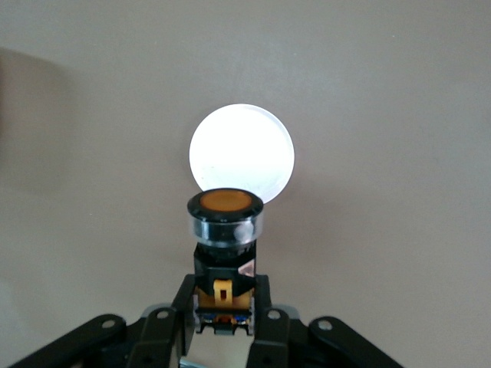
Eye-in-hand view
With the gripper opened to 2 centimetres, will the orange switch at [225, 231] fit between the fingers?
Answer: no
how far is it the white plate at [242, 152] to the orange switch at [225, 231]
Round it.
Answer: roughly 41 centimetres
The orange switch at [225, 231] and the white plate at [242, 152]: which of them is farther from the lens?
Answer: the white plate
